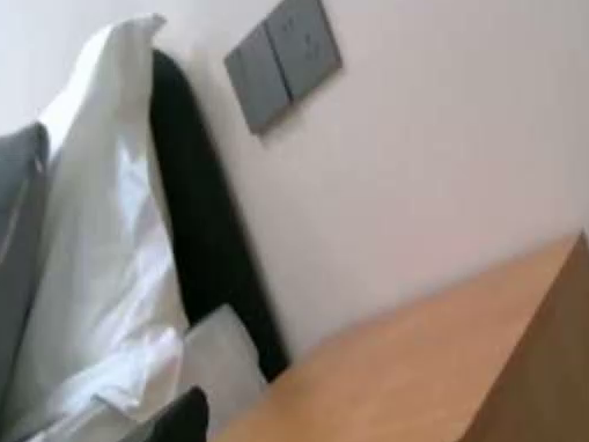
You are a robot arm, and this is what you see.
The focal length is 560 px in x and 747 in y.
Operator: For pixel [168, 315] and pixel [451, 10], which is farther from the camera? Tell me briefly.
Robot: Farther: pixel [168, 315]
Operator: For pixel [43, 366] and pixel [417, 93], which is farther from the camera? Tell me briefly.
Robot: Farther: pixel [43, 366]
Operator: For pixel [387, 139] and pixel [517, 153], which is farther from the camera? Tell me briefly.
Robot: Farther: pixel [387, 139]
